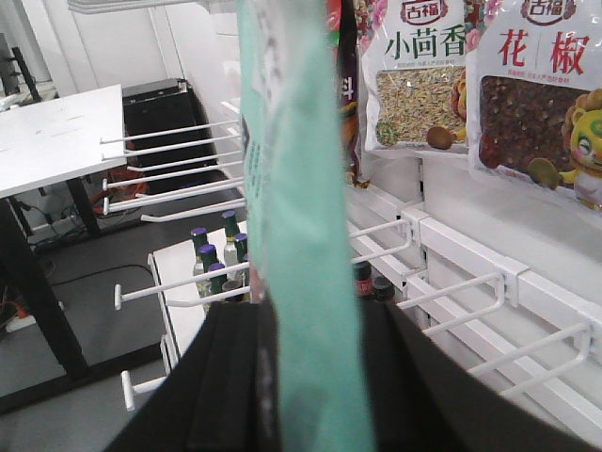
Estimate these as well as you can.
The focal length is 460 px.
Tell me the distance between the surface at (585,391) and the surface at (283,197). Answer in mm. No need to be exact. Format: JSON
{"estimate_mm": 437}

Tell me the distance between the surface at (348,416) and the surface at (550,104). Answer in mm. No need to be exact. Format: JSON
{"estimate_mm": 271}

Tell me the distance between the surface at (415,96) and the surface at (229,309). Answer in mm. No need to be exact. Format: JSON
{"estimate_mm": 337}

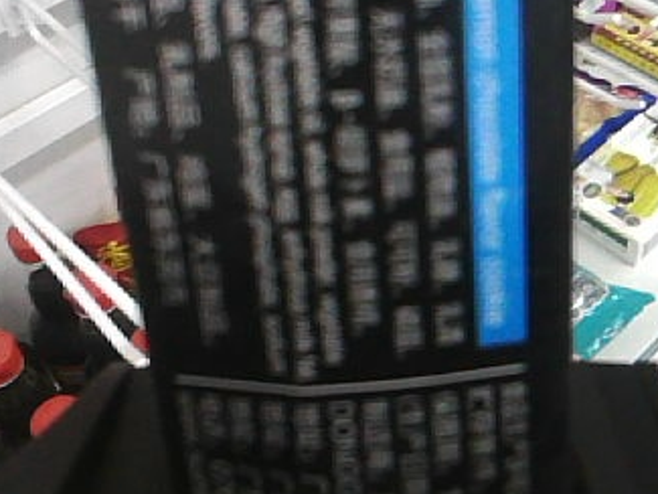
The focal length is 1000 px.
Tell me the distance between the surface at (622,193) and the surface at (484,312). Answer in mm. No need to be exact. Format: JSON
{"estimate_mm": 826}

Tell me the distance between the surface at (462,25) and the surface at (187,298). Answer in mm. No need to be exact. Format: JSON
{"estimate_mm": 31}

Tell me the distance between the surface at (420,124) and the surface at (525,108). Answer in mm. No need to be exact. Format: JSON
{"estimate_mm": 8}

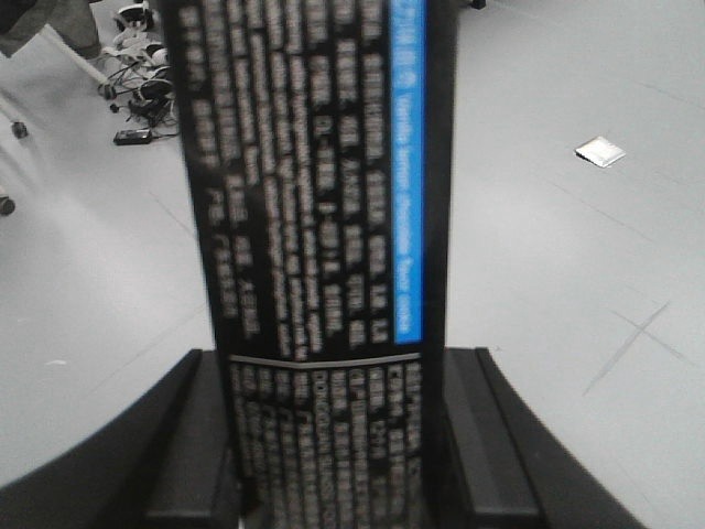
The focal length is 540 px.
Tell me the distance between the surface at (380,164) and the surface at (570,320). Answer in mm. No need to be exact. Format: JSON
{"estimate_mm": 1431}

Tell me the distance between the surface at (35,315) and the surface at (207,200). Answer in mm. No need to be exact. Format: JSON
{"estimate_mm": 1687}

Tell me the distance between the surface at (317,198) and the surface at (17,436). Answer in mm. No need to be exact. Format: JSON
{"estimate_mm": 1504}

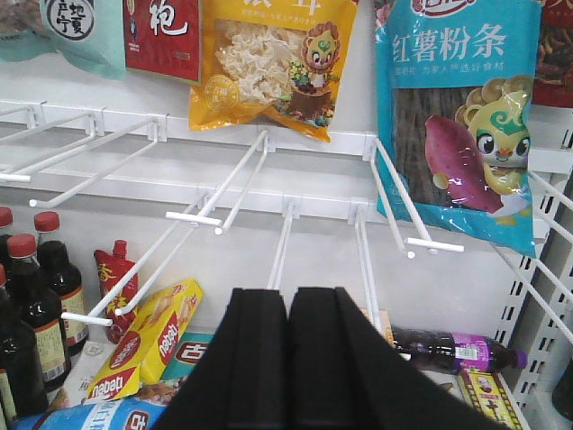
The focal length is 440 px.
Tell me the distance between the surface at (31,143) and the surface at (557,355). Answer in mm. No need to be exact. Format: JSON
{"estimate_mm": 876}

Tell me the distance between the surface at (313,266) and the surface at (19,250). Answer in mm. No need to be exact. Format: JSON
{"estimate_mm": 397}

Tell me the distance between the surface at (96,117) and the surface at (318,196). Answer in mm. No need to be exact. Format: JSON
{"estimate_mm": 314}

